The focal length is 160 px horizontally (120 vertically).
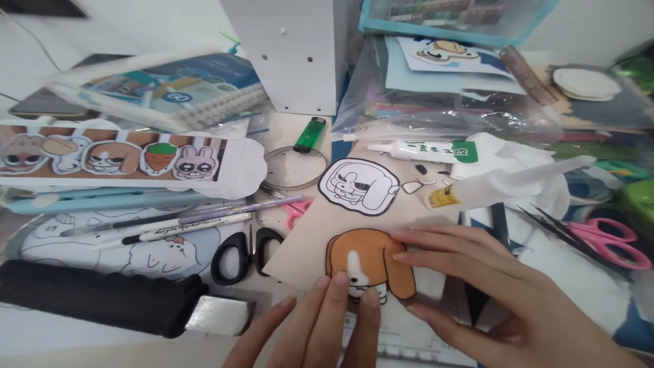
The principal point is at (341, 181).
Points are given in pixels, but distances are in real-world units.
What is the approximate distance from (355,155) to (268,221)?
0.134 meters

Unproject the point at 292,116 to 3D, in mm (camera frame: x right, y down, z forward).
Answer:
(-74, -130, 244)

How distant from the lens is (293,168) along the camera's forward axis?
0.204 m

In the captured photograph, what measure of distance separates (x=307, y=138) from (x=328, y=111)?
7.6cm

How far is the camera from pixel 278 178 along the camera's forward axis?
0.637ft

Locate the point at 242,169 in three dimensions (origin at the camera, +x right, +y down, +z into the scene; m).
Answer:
(-0.098, -0.015, 0.161)

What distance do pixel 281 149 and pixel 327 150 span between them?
61 mm

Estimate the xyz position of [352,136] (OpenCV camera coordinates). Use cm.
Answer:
(1.1, -5.8, 15.6)

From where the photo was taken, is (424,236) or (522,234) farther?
(522,234)

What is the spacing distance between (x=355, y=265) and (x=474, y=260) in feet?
0.260

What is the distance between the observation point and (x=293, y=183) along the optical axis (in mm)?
192

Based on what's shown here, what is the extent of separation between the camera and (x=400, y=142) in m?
0.170

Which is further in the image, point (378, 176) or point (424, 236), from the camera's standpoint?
point (378, 176)

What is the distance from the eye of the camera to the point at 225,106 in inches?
7.44

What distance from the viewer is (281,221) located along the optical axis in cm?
16.9

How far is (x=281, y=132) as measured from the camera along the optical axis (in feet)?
0.758

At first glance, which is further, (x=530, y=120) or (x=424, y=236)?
(x=530, y=120)

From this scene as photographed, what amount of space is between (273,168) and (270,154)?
0.027 m

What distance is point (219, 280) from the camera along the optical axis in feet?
0.451

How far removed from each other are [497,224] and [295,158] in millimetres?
250

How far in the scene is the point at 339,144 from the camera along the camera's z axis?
213mm
